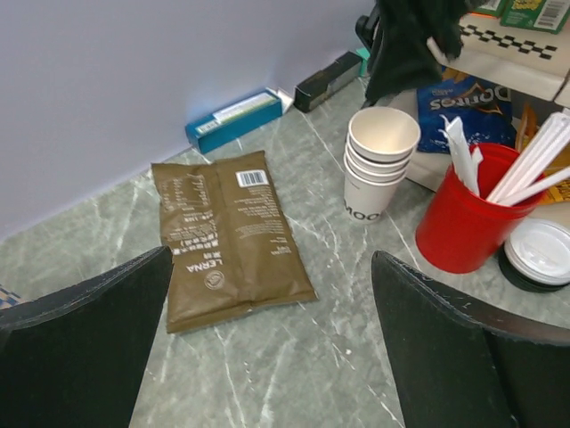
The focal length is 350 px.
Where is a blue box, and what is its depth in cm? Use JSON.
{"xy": [224, 125], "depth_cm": 63.9}
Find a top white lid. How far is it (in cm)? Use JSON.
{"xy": [539, 242], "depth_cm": 47.4}
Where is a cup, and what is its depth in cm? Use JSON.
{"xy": [385, 134], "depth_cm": 46.0}
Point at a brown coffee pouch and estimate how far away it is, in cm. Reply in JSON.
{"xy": [224, 227], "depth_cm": 51.4}
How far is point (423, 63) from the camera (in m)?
0.311
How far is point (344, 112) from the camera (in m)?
0.714
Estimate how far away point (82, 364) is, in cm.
8.5
